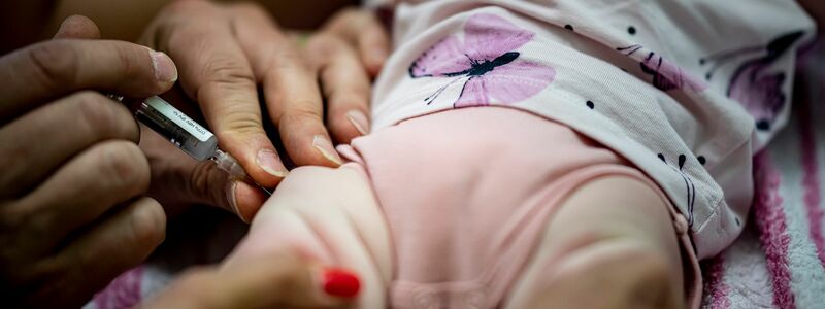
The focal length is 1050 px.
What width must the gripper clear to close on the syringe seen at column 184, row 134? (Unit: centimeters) For the syringe seen at column 184, row 134, the width is 1.4 cm.
